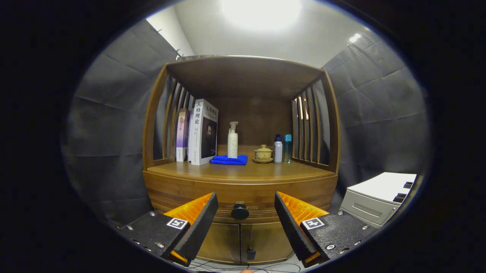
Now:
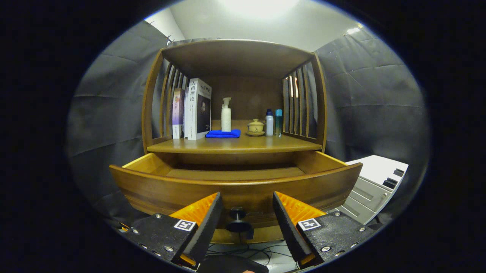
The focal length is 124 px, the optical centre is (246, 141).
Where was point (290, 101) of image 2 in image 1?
[300, 123]
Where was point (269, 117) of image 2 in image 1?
[277, 143]
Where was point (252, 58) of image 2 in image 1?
[260, 78]
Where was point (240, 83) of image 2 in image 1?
[248, 106]
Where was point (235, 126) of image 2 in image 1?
[242, 152]
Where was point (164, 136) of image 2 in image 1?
[166, 158]
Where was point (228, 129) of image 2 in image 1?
[235, 155]
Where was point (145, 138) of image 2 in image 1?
[146, 158]
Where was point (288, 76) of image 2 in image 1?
[297, 97]
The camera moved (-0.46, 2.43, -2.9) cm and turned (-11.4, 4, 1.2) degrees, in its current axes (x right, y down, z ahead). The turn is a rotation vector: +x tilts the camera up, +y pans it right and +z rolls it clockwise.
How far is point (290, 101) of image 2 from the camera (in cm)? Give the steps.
Match in image 1: (300, 123)
Lens distortion: too large to triangulate
Estimated depth ≈ 56.3 cm
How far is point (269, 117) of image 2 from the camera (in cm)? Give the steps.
Match in image 1: (277, 143)
Lens distortion: small
Without the rotation = (277, 143) rotated by (11.4, -4, -1.2) degrees = (268, 118)
Disparity in x = 268 − 269 = -1 px, too small to triangulate
Estimated depth ≈ 55.0 cm
